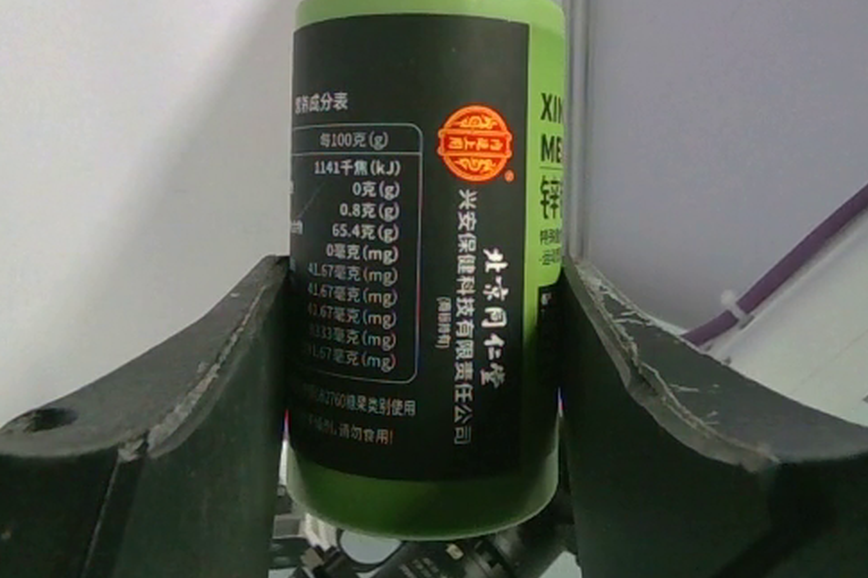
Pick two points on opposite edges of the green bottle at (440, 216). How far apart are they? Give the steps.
Physical size ≈ 4.5 cm
Edges: (293, 213), (561, 219)
Size in the image = √((561 − 293)² + (219 − 213)²) = 268 px
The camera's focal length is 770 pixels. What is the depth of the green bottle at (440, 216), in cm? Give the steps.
Depth = focal length × physical size ÷ size in the image = 770 × 4.5 ÷ 268 = 12.9 cm
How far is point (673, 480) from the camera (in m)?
0.080
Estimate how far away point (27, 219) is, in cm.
62.0
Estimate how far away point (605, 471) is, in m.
0.109
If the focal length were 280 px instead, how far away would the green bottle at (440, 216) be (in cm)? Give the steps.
Depth = focal length × physical size ÷ size in the image = 280 × 4.5 ÷ 268 = 4.7 cm
